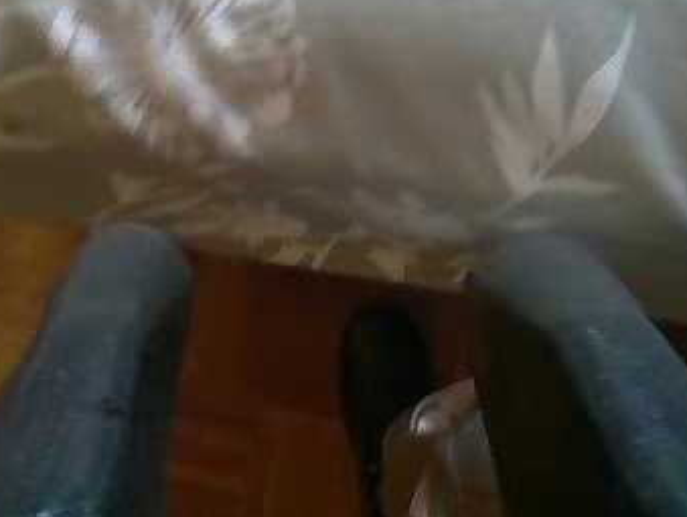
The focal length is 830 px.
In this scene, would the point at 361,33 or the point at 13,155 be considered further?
the point at 13,155

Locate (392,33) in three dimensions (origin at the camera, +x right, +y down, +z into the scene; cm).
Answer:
(1.4, -6.7, 24.1)

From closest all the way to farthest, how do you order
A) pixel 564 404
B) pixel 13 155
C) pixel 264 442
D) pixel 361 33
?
pixel 564 404 < pixel 361 33 < pixel 13 155 < pixel 264 442

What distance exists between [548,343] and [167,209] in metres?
0.262

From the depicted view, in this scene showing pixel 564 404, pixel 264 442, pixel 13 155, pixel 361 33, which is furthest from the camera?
pixel 264 442

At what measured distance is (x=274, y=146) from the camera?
0.859 ft

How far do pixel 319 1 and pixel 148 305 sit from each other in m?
0.181

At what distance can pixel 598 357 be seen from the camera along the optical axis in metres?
0.073

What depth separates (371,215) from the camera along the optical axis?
29.3 cm

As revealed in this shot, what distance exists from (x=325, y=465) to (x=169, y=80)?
524 mm

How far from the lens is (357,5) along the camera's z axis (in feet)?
0.786

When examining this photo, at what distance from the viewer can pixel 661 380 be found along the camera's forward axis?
0.071 m

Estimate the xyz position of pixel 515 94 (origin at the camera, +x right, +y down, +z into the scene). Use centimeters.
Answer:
(5.0, -4.9, 24.7)

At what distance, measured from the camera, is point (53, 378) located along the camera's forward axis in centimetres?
6.6

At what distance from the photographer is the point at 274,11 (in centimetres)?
24.2

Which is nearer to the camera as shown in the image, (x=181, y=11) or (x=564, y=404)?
(x=564, y=404)

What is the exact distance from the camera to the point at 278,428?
71.7 cm

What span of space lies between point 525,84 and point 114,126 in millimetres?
129

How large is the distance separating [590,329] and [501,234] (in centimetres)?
20.9

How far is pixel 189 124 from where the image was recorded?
0.258 m

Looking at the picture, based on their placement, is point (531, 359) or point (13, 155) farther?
point (13, 155)

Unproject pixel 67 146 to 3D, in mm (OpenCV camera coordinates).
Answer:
(-95, -38, 270)

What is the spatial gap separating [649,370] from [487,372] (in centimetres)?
2.9
